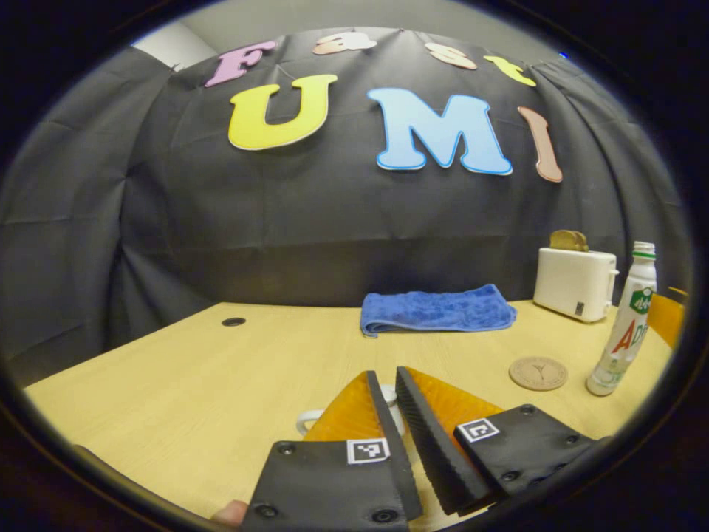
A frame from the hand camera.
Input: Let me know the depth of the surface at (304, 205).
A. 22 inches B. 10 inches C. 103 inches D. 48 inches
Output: A
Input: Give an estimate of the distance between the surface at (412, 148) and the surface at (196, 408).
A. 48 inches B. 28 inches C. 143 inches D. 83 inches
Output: B
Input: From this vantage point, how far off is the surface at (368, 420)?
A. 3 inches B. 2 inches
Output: A
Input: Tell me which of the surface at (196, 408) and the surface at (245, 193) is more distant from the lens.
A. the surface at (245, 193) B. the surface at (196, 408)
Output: A
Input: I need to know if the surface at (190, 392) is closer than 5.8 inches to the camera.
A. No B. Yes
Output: A
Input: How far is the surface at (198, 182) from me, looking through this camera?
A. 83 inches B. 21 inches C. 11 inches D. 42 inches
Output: B
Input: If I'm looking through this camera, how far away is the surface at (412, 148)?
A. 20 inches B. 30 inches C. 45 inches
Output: A
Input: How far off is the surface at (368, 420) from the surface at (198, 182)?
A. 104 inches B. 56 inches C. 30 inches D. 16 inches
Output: C
